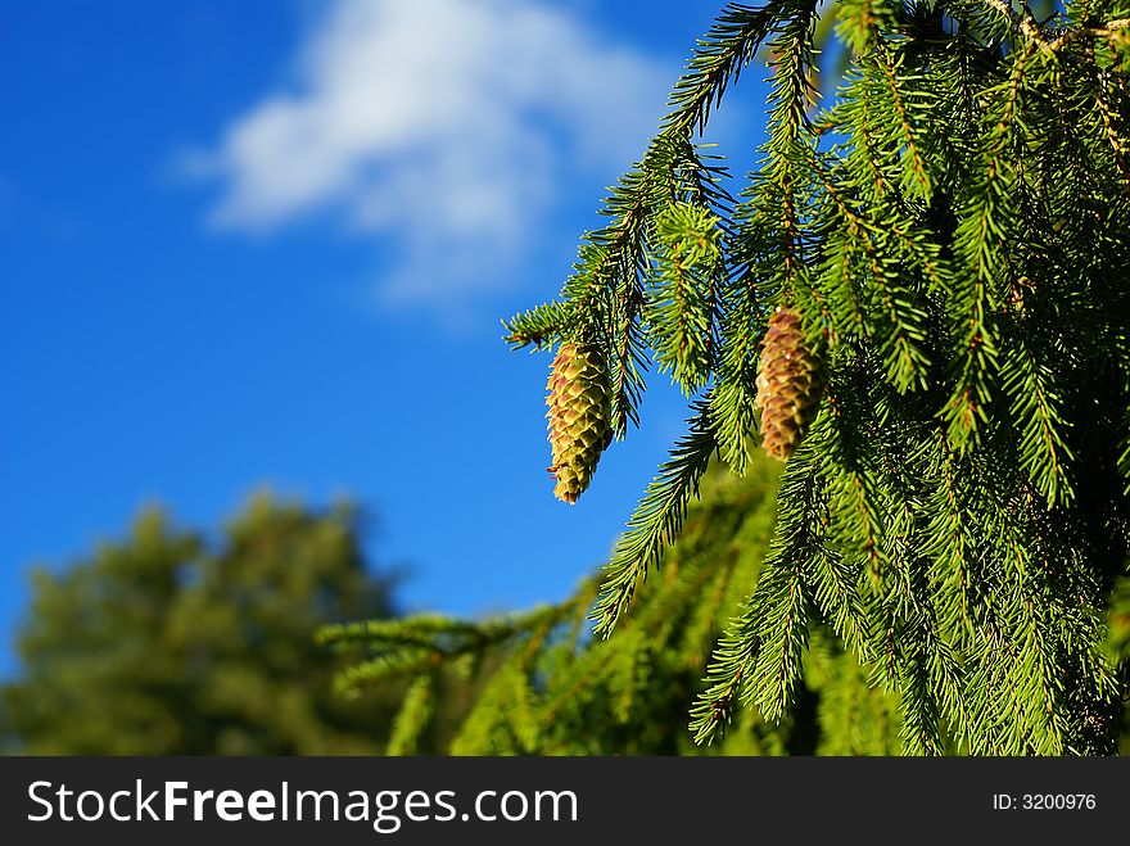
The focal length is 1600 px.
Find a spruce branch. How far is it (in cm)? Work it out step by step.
Location: (656, 519)
Endpoints: (597, 634), (708, 396)
Span in the image = √((708 − 597)² + (634 − 396)²) = 263 px
True span ≈ 16.9 cm
Depth = focal length × true span ÷ span in the image = 1600 × 16.9 ÷ 263 = 102.8 cm
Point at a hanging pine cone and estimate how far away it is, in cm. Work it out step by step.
Location: (578, 416)
Endpoints: (573, 502), (582, 344)
Span in the image = √((582 − 573)² + (502 − 344)²) = 158 px
True span ≈ 9.7 cm
Depth = focal length × true span ÷ span in the image = 1600 × 9.7 ÷ 158 = 98.2 cm
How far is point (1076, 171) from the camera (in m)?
1.016
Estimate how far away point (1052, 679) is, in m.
0.972
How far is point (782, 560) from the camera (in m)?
1.007
